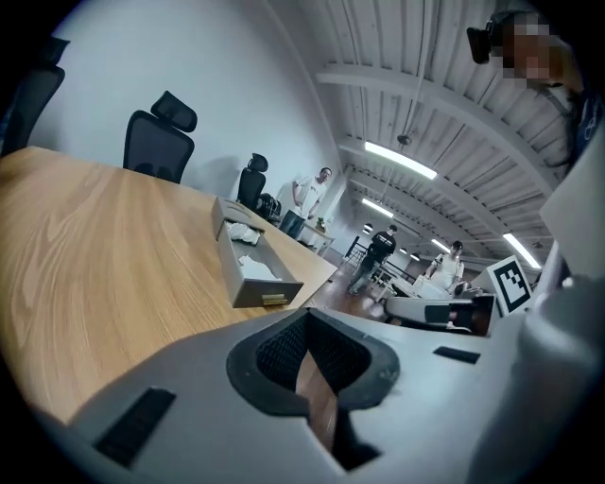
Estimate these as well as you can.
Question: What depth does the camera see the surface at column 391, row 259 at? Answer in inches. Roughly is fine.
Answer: The camera is 195 in from the surface at column 391, row 259.

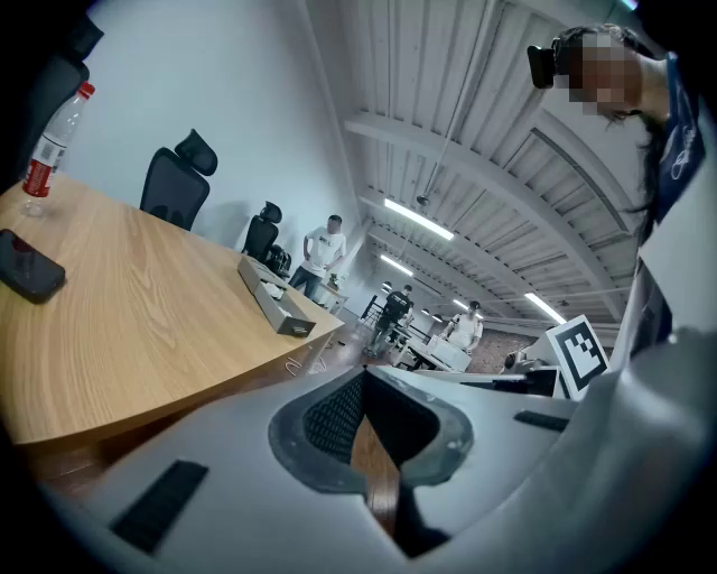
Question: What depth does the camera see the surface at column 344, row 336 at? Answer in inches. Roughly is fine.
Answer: The camera is 135 in from the surface at column 344, row 336.

